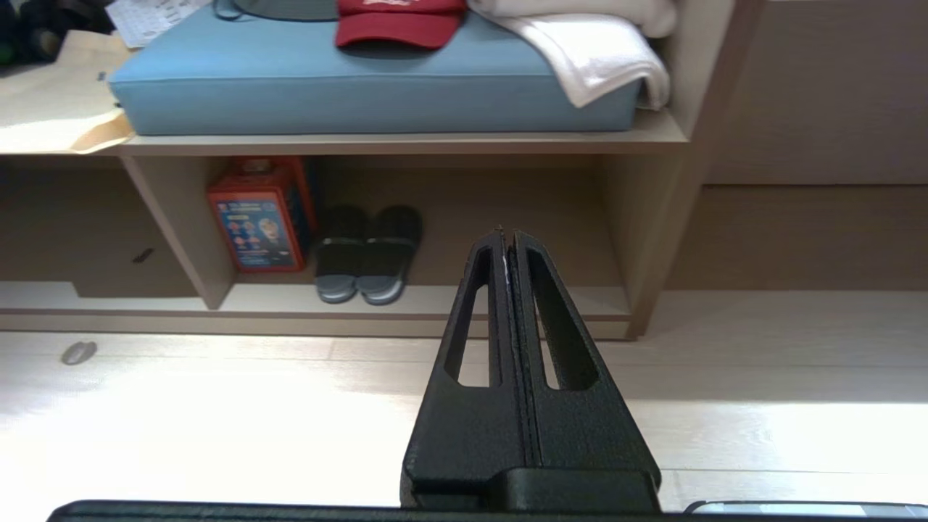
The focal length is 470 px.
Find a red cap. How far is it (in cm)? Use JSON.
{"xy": [417, 22], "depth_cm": 64.0}
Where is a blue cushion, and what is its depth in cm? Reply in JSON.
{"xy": [249, 75], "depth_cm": 62.0}
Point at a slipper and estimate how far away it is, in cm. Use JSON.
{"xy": [391, 247], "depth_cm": 96.9}
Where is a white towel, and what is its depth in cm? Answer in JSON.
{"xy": [594, 48], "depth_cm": 60.0}
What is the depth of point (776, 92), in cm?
110.3
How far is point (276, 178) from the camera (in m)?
0.878
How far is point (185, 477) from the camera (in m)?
0.744
